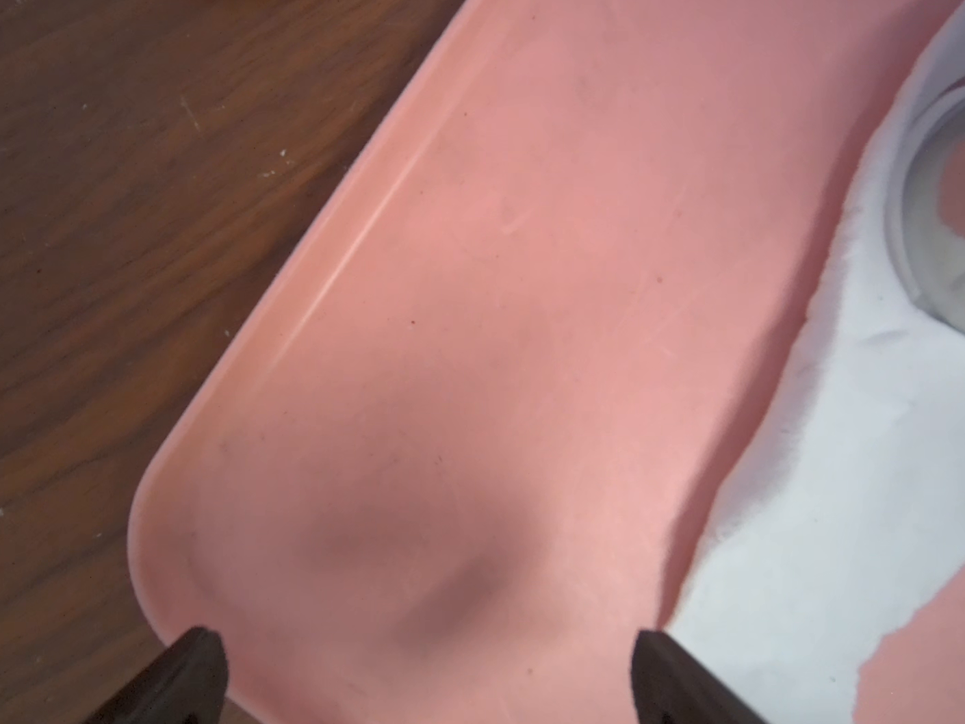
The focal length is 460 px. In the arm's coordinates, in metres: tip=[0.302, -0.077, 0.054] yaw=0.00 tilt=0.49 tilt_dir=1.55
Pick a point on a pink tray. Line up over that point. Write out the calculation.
Pink tray: at (454, 443)
Where the gripper would land: (420, 546)
Error right in the image ~ 0.009 m
Error up in the image ~ 0.027 m
Image right, in the arm's axes = (cos(yaw), sin(yaw)) = (cos(0.00), sin(0.00)) = (1.000, 0.000)
Image up, in the arm's axes = (-sin(yaw), cos(yaw)) = (0.000, 1.000)
Move = error right * image right + error up * image up = 0.009 * (1.000, 0.000) + 0.027 * (0.000, 1.000) = (0.009, 0.027) m
Target = tip + move = (0.302, -0.077) + (0.009, 0.027) = (0.311, -0.050) m
Length of the move = sqrt(0.009**2 + 0.027**2) = 0.028 m
Lined up already (within 0.02 m)? 0.028 >= 0.02, so no
